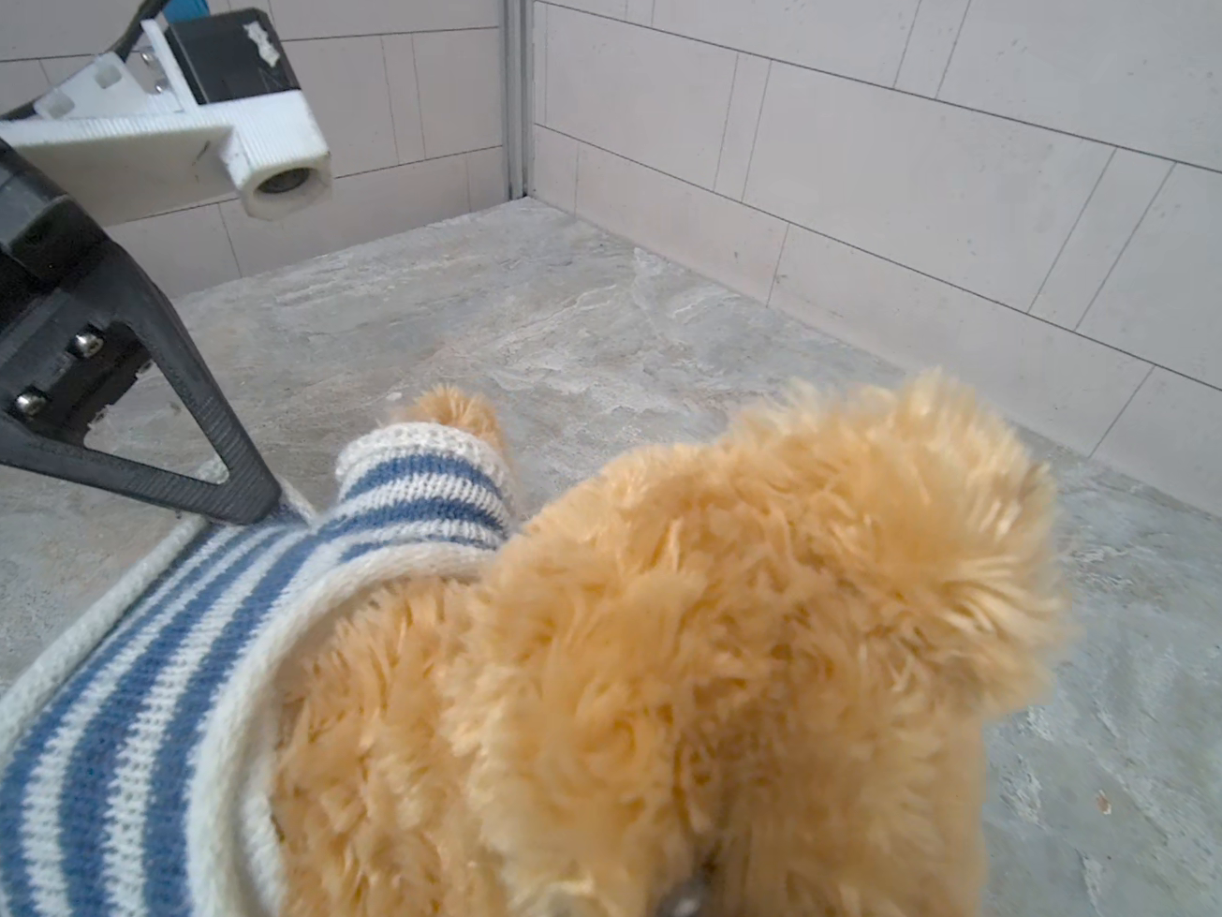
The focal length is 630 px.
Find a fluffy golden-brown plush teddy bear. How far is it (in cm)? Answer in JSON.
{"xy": [715, 673], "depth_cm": 8.6}
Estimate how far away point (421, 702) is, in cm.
10.0
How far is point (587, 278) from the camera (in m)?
0.683
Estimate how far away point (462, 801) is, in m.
0.092
